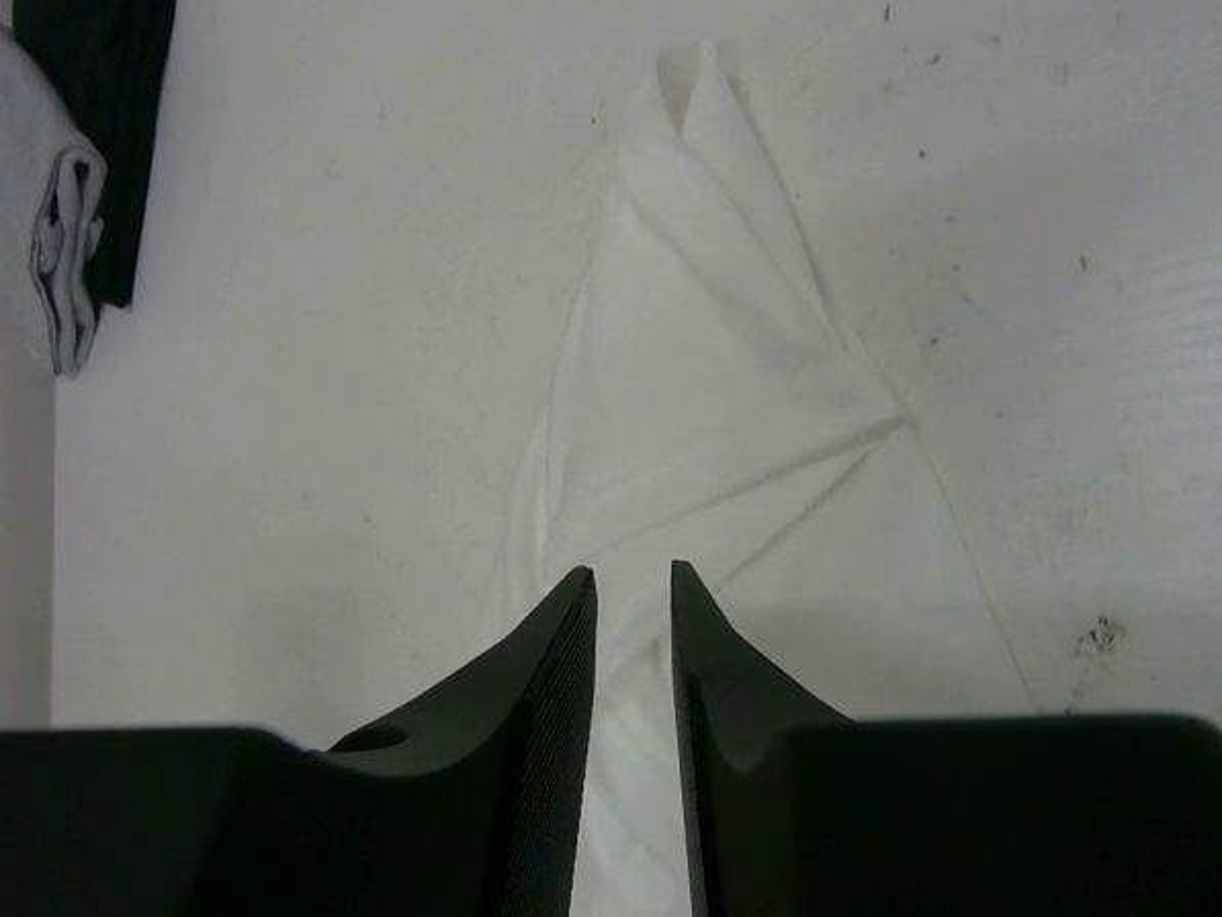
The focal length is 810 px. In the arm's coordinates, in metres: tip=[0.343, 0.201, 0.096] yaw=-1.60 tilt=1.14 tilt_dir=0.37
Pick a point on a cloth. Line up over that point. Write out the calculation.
Cloth: at (721, 430)
Spot straight below the gripper: (830, 578)
Offset right in the image ≈ -0.030 m
Offset up in the image ≈ 0.042 m
Image right, in the arm's axes = (cos(yaw), sin(yaw)) = (cos(-1.60), sin(-1.60)) = (-0.029, -1.000)
Image up, in the arm's axes = (-sin(yaw), cos(yaw)) = (1.000, -0.029)
Move = offset right · image right + offset up · image up = -0.030 · (-0.029, -1.000) + 0.042 · (1.000, -0.029) = (0.043, 0.029) m
Target = tip + move = (0.343, 0.201) + (0.043, 0.029) = (0.386, 0.230) m
Length of the move = √(0.043² + 0.029²) = 0.052 m
Lined up before moving (within 0.02 m)? 0.052 ≥ 0.02, so no
